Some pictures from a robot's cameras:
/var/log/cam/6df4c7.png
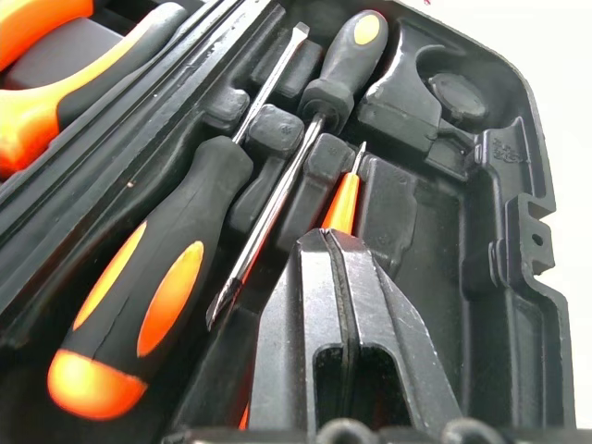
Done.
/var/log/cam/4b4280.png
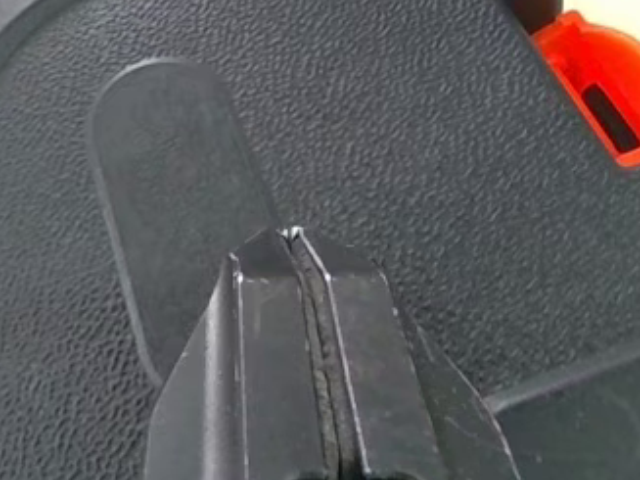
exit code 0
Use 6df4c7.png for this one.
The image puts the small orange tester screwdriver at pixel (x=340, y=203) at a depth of 120 mm.
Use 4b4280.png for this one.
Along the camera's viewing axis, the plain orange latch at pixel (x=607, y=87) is 133 mm out.
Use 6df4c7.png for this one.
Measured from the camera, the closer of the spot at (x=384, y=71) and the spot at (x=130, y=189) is the spot at (x=130, y=189).
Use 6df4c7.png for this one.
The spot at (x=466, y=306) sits 130 mm from the camera.
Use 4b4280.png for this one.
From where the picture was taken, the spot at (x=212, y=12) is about 137 mm away.
